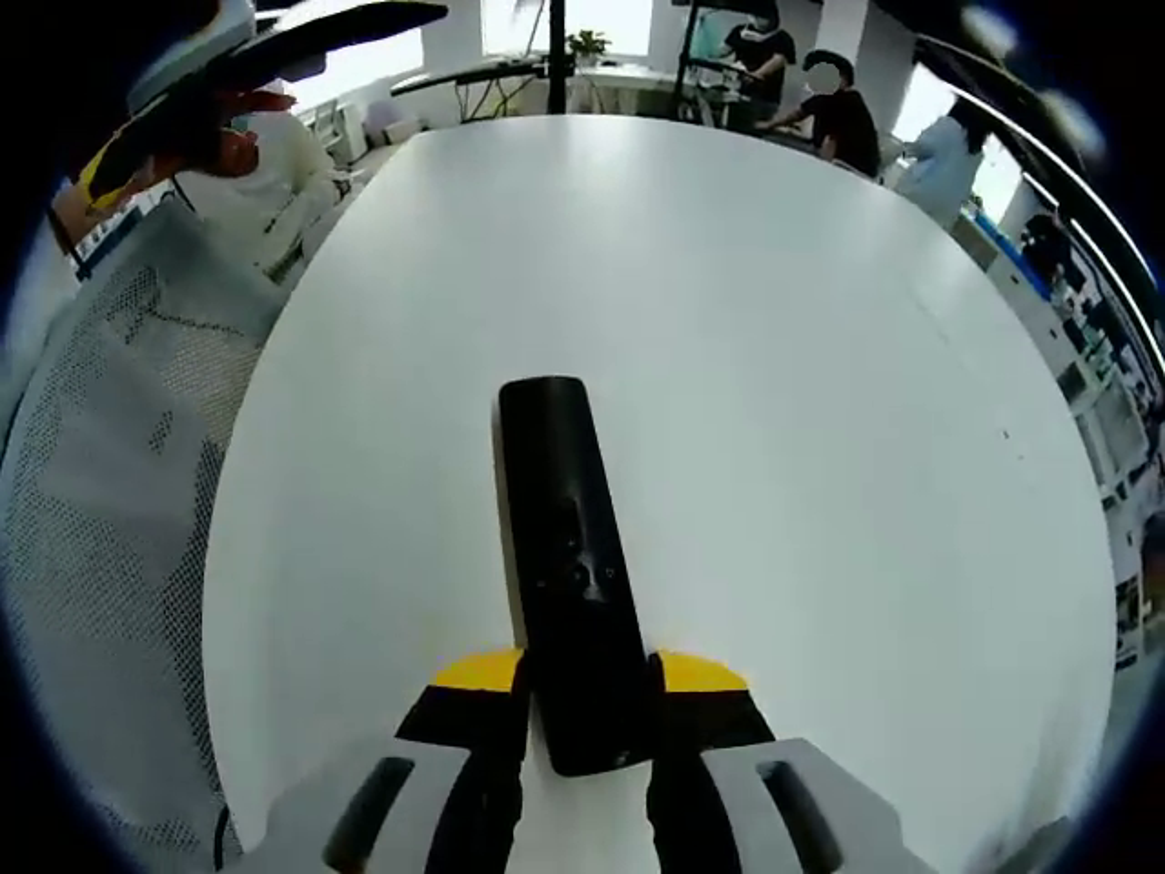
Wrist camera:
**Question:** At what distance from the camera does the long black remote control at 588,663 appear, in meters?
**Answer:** 0.105

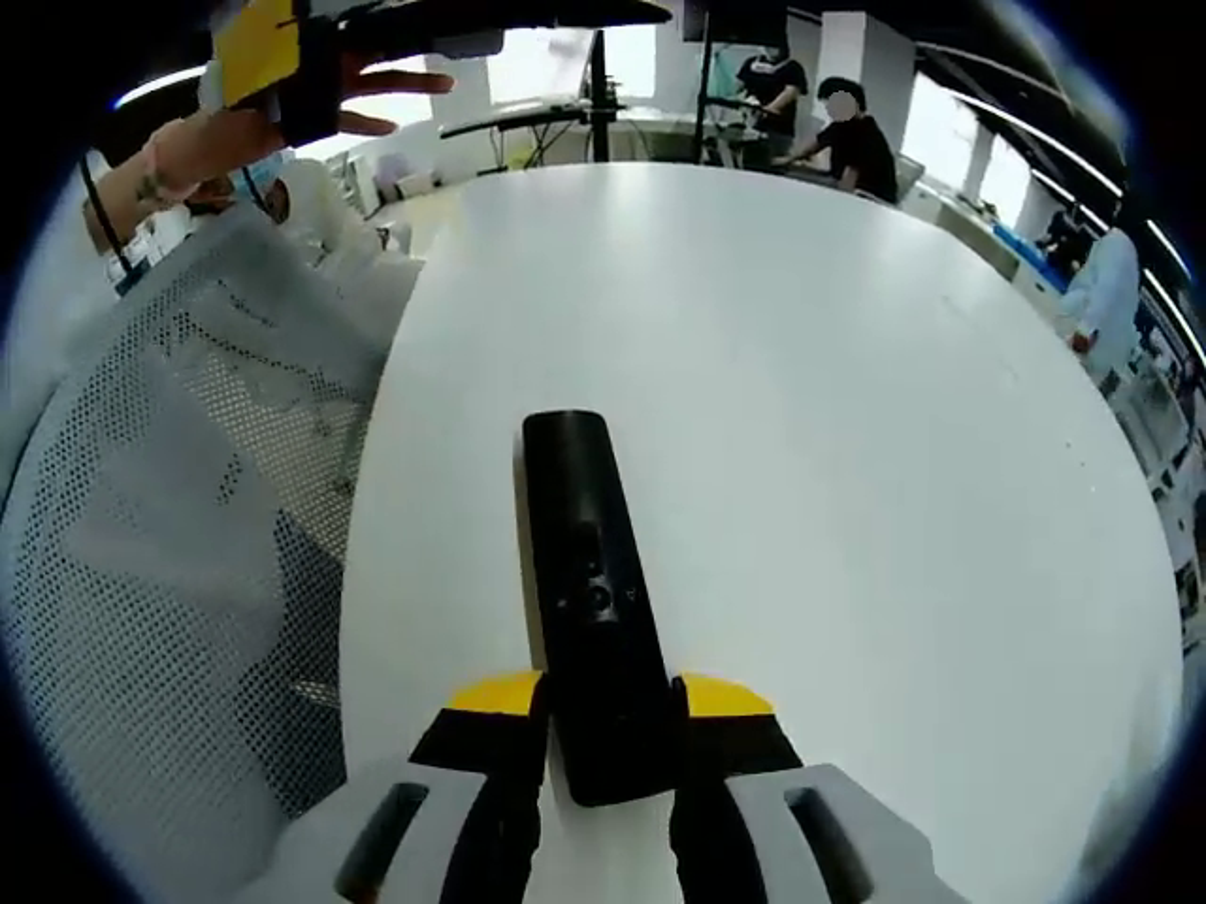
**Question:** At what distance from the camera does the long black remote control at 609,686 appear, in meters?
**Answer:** 0.105

